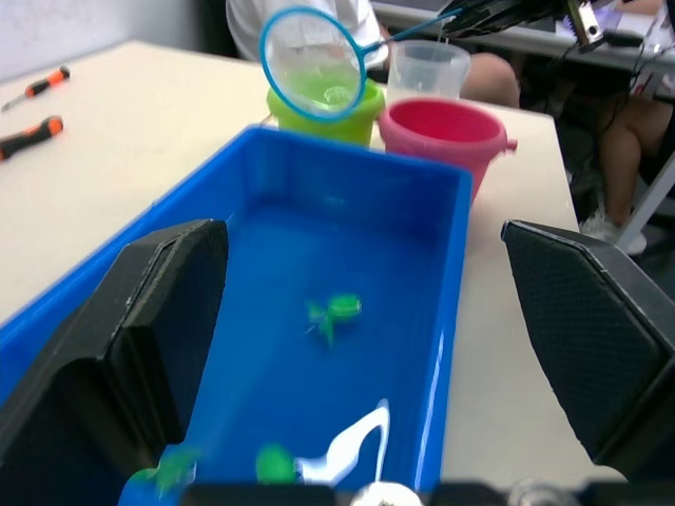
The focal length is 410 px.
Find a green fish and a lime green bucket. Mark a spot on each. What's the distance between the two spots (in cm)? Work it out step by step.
Green fish: pixel (343, 306), depth ≈ 27.0 cm
Lime green bucket: pixel (362, 125), depth ≈ 35.3 cm
Gap across the image ≈ 14.5 cm
Depth gap = 35.3 - 27.0 = 8.3 cm
Distance = √(gap across the image² + depth gap²) = √(14.5² + 8.3²) = 16.7 cm
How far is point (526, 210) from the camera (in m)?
0.416
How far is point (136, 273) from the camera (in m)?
0.065
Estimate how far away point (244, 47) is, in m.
0.884
